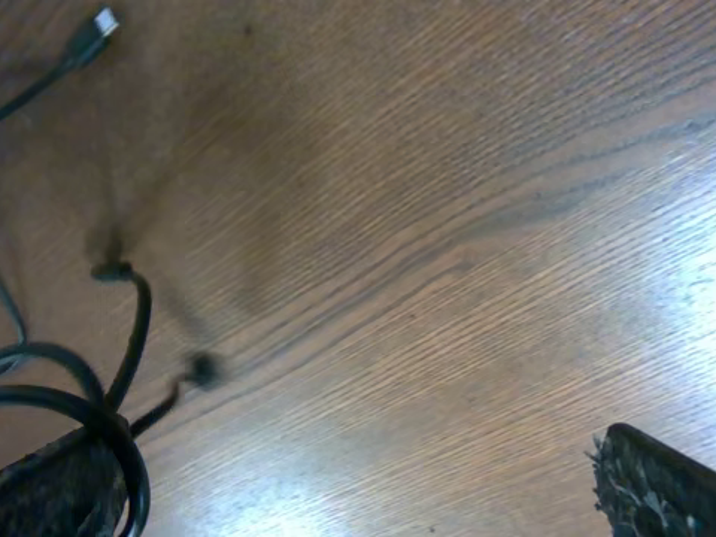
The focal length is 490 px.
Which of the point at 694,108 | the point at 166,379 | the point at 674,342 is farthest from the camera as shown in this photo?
the point at 166,379

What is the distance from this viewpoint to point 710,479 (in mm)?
67

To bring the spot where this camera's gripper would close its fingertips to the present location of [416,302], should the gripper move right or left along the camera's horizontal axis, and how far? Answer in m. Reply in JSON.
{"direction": "right", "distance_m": 0.022}

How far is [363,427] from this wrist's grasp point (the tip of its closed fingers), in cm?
13.9

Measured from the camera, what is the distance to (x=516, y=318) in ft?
0.647

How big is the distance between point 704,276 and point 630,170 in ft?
0.170

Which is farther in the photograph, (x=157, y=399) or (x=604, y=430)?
(x=157, y=399)

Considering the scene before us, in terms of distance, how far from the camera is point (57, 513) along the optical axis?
7.3 cm

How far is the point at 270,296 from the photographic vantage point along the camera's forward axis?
0.697ft

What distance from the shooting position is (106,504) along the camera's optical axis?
86 mm

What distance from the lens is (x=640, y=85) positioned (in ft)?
0.530

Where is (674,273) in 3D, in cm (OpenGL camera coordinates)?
(12.1, -0.2, -18.1)

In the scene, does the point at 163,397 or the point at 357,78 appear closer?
the point at 357,78

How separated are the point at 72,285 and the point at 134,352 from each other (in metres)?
0.042

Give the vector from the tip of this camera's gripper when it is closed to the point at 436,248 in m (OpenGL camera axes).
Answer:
(0.029, 0.043, -0.098)

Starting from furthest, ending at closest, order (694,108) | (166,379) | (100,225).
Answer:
1. (166,379)
2. (100,225)
3. (694,108)

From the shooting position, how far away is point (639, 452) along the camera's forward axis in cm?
8.1

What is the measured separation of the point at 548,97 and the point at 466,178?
0.039 meters

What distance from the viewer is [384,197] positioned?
189 mm

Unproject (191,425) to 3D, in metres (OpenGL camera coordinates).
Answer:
(-0.083, -0.079, -0.245)

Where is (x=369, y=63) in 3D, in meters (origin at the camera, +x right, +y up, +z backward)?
(0.004, 0.074, -0.174)

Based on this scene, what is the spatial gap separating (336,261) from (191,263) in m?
0.065

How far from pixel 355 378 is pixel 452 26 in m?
0.148

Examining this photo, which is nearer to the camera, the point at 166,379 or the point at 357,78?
the point at 357,78

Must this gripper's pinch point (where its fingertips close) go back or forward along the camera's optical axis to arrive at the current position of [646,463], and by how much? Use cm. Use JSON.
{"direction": "back", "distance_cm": 1.7}

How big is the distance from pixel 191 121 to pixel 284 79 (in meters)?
0.041

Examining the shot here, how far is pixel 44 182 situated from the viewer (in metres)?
0.212
